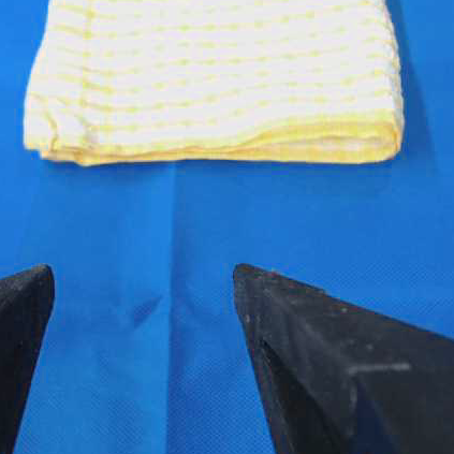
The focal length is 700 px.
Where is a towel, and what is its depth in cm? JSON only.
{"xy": [149, 74], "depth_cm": 35.4}
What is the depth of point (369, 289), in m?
0.280
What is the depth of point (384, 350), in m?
0.089
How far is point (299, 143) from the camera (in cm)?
32.3
